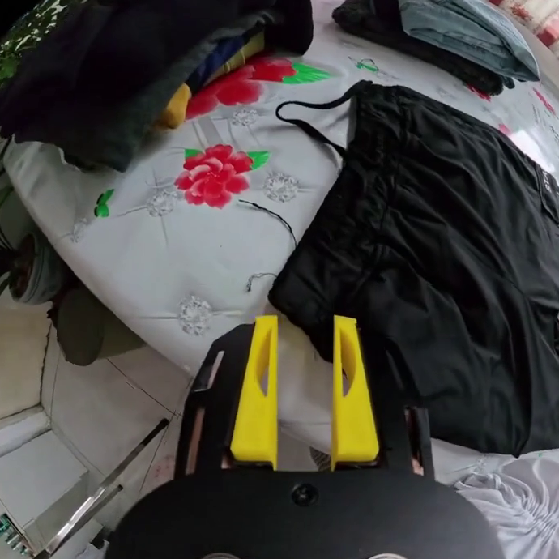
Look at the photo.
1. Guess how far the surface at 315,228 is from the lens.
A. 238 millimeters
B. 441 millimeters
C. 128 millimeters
A.
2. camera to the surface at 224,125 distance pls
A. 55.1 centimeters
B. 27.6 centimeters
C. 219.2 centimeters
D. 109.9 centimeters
B.
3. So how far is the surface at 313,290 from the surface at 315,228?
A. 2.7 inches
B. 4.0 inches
A.
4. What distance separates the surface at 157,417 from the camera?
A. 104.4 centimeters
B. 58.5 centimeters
A.
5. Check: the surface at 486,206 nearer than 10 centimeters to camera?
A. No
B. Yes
A.
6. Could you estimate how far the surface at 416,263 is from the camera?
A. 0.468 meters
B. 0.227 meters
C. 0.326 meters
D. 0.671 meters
B.
